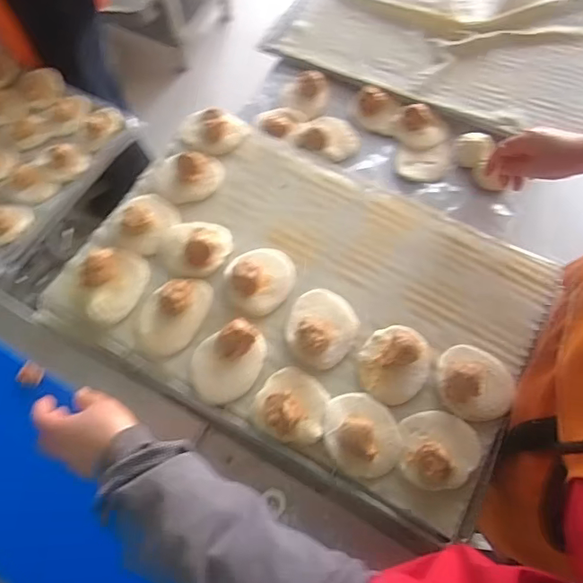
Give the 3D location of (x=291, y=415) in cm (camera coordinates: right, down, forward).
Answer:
(-0.1, 14.3, 58.4)

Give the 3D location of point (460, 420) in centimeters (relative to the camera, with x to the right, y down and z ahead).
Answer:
(20.4, 15.5, 61.1)

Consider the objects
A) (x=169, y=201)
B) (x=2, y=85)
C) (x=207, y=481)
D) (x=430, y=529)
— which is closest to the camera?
(x=207, y=481)

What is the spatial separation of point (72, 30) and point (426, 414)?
1.07 meters

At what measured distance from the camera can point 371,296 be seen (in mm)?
686

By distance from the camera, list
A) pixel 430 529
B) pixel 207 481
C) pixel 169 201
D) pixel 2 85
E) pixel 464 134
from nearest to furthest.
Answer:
pixel 207 481, pixel 430 529, pixel 169 201, pixel 464 134, pixel 2 85

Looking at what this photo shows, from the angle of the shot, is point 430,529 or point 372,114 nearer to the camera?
point 430,529

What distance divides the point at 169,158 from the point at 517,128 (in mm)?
568

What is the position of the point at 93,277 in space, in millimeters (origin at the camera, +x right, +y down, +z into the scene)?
(-267, -19, 684)

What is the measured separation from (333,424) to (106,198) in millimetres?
1361

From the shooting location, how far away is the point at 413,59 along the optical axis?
35.94 inches

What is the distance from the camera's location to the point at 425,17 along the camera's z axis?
3.135 feet

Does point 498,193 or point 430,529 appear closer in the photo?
point 430,529

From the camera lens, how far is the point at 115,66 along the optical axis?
183.9 cm

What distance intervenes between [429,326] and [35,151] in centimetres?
83.1

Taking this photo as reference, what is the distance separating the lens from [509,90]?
34.71 inches

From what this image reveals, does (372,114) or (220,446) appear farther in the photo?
(372,114)

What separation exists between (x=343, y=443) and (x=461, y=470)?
0.14m

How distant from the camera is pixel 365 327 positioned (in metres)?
0.66

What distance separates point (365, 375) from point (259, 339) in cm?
14.0

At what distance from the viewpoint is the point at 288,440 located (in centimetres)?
60.3

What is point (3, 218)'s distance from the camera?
3.016ft

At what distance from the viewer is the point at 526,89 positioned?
0.88 meters
